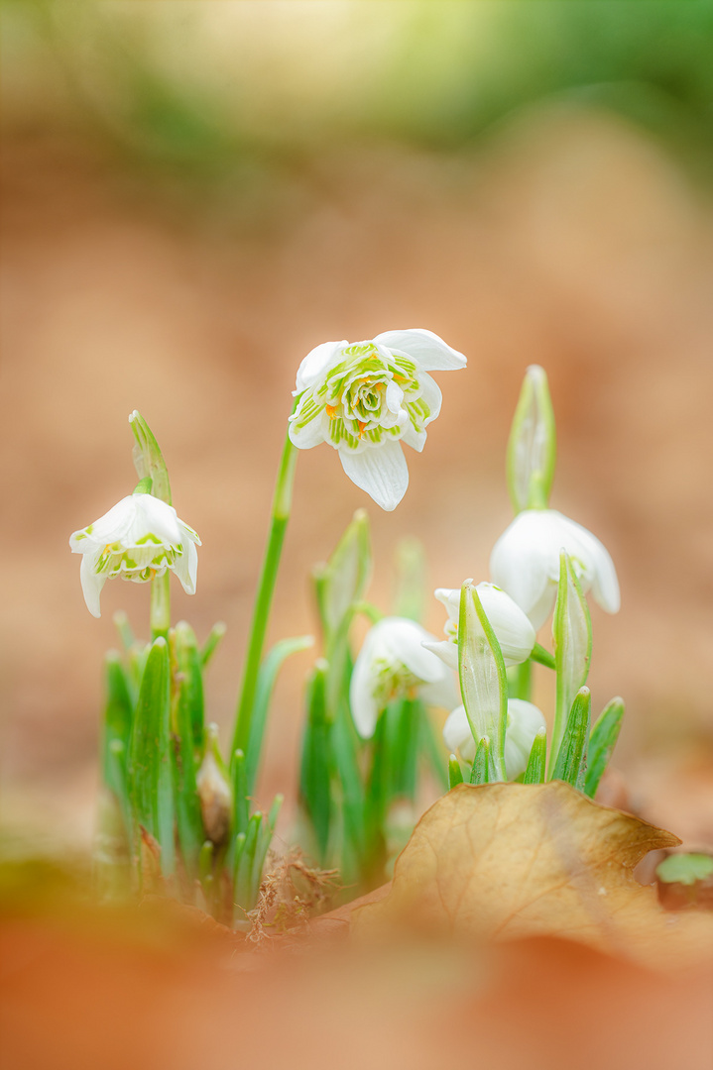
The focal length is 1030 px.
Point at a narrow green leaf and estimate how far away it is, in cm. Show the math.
Position in the image: (186, 743)
Edge pixels: (184, 623), (190, 878)
Size in pixels = √((190 − 184)² + (878 − 623)²) = 255 px
Physical size ≈ 4.5 cm
Depth = focal length × physical size ÷ size in pixels = 1030 × 4.5 ÷ 255 = 18.2 cm
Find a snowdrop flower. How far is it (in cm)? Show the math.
Position in the image: (373, 403)
Edge pixels: (343, 466), (414, 329)
Size in pixels = √((414 − 343)² + (466 − 329)²) = 154 px
Physical size ≈ 2.3 cm
Depth = focal length × physical size ÷ size in pixels = 1030 × 2.3 ÷ 154 = 15.4 cm
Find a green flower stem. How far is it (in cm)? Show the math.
Position in the image: (265, 595)
Edge pixels: (232, 753), (288, 437)
Size in pixels = √((288 − 232)² + (753 − 437)²) = 321 px
Physical size ≈ 5.4 cm
Depth = focal length × physical size ÷ size in pixels = 1030 × 5.4 ÷ 321 = 17.3 cm
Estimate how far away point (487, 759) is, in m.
0.152
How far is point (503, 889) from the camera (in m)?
0.139
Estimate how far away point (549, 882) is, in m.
0.138
